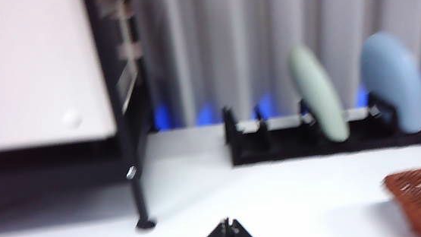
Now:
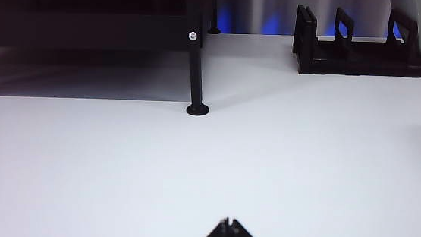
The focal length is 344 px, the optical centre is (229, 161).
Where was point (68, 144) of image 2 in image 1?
out of view
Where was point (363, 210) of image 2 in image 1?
out of view
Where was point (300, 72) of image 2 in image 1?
[233, 164]
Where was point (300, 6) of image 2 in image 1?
[224, 109]
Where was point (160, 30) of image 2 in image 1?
[102, 173]
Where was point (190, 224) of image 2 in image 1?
out of view
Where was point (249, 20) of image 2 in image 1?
[184, 113]
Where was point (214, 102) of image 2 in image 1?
[160, 214]
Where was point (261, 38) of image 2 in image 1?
[196, 132]
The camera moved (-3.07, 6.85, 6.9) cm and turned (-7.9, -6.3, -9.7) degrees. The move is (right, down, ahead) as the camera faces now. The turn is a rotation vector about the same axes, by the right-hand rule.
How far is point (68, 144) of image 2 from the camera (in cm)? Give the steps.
Same point in image 1: out of view, so can't triangulate
Depth by eye: about 36.2 cm
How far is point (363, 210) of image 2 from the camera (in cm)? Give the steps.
Same point in image 1: out of view, so can't triangulate
Depth by eye: about 29.0 cm
